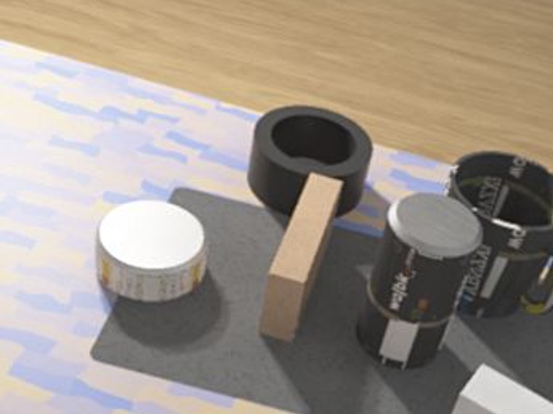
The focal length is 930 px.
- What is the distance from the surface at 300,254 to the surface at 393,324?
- 8 centimetres
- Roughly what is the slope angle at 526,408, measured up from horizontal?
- 0 deg
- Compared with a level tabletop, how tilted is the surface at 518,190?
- 88 deg
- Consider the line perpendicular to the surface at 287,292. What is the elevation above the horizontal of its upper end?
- 0 deg
